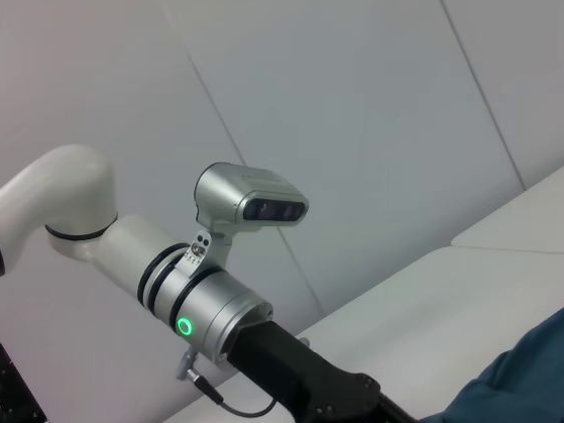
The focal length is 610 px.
The point at (172, 248) from the point at (555, 74), distance (centimeters)? Number only.
76.1
What depth does the camera see the point at (157, 303) at (centimeters)? Number only.
52.0
Say the depth of the point at (86, 172). [centimeters] Number only.
53.9
100 cm: is the point at (109, 245) farther than that from the camera? Return a boolean.
false
How far from the camera would you say the point at (506, 181) is (centimeters)? Number only.
100.8
